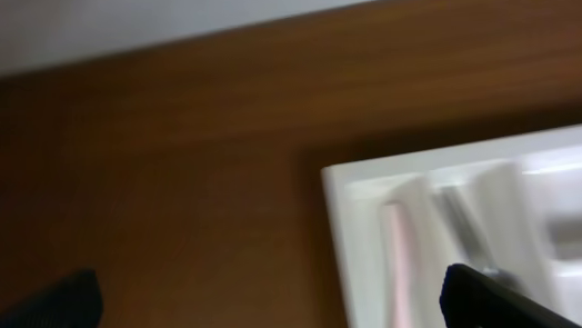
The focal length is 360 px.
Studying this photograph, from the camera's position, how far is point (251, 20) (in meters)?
0.47

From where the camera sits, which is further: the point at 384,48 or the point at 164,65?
the point at 164,65

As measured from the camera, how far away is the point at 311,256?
398 mm

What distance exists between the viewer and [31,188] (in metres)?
0.47

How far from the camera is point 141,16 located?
0.43 metres

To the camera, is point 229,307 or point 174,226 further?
point 174,226

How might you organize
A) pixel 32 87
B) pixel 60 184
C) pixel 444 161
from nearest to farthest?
pixel 444 161
pixel 60 184
pixel 32 87

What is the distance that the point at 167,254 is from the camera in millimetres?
422

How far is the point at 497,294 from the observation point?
0.253 ft

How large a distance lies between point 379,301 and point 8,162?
521 mm

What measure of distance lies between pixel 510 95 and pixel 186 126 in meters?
0.38

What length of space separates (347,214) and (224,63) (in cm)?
25.0

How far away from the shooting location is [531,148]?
1.128 feet

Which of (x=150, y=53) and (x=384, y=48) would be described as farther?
(x=150, y=53)

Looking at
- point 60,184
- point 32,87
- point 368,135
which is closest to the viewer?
point 368,135

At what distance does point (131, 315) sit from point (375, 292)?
0.913 ft

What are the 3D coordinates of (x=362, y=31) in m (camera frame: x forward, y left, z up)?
(0.451, -0.089, 0.165)

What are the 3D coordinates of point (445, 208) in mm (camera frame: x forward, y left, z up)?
(387, -163, -47)

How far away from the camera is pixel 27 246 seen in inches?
17.79

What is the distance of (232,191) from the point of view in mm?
428

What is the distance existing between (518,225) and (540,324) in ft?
1.17

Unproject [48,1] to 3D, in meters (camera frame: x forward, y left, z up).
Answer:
(0.382, 0.270, 0.180)

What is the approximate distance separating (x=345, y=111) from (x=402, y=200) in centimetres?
12.1
